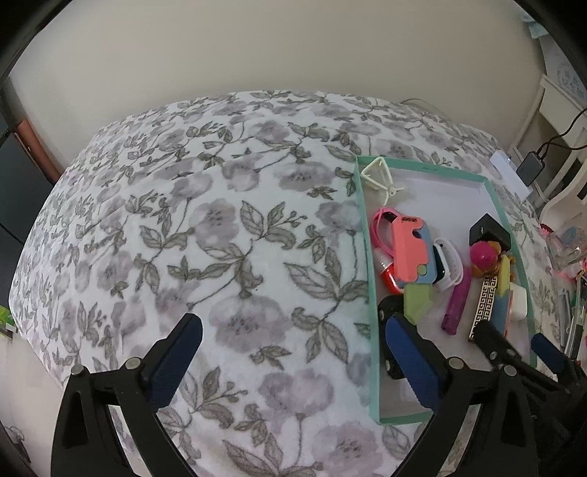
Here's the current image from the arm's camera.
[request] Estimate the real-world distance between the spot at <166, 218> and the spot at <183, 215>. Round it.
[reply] approx. 1 in
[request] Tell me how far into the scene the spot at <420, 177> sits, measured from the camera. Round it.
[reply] approx. 11 in
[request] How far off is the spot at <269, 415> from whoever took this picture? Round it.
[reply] approx. 7 in
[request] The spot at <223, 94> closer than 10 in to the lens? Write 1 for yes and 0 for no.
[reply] 0
